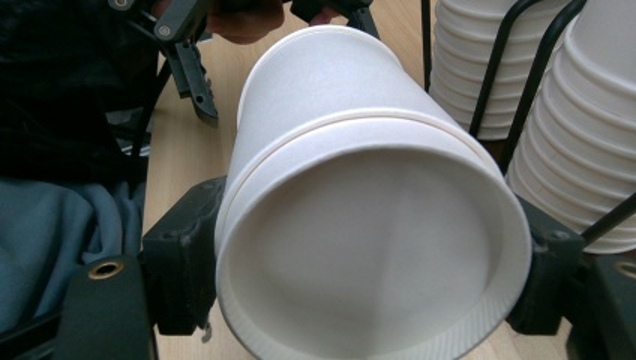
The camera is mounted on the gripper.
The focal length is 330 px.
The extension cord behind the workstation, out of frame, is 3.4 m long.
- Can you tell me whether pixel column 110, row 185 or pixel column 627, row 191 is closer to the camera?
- Pixel column 627, row 191, it seems.
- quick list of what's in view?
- White cups, black gripper parts, black wire rack, wood-look tabletop, blue-grey fabric, part of a hand
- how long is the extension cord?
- 3.4 m
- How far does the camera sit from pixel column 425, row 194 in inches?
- Somewhere near 2.5 inches.
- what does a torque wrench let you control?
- How tightly a fastener is turned
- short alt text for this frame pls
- Gripper camera view over a light wood surface
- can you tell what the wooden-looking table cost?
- No, the price of the table can't be told from a photo.
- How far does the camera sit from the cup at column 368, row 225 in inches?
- It's 2.6 inches away.
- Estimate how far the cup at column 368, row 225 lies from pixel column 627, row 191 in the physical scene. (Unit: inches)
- 6.1 inches or so.
